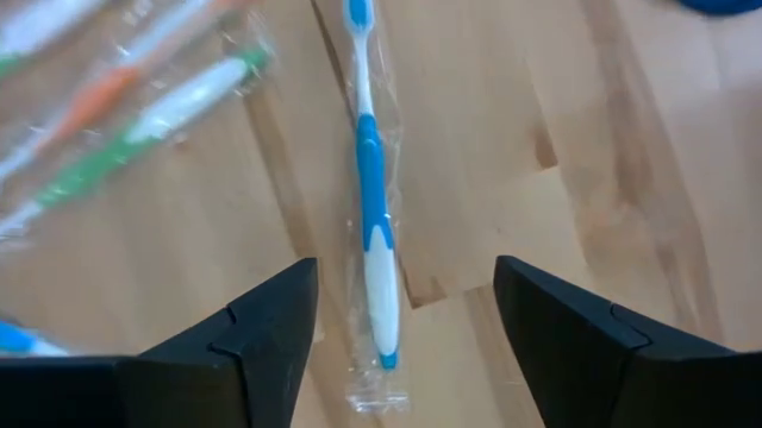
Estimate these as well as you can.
Please report the distance between the fingertips and the blue-and-white wrapped toothbrush at (372, 203). In inches, please. 2.8 inches
